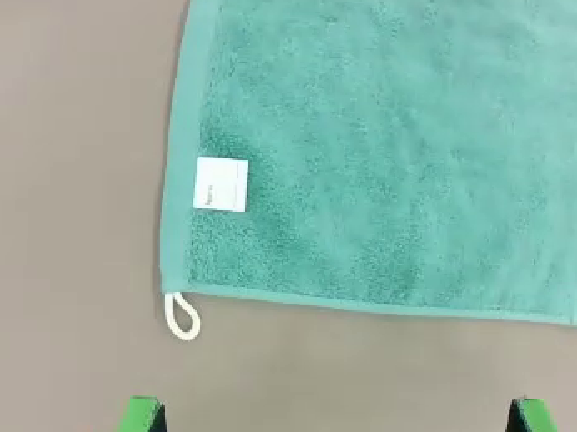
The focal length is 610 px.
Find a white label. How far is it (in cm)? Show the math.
Position in the image: (222, 175)
Edges: (196, 182), (246, 186)
Size in pixels = √((246 − 196)² + (186 − 182)²) = 50 px
Actual size ≈ 3.0 cm
Depth = focal length × actual size / size in pixels = 610 × 3.0 / 50 = 36.6 cm
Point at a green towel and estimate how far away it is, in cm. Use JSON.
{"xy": [414, 37], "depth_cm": 37.6}
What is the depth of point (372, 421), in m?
0.424
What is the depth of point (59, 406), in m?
0.359
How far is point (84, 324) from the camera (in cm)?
35.5
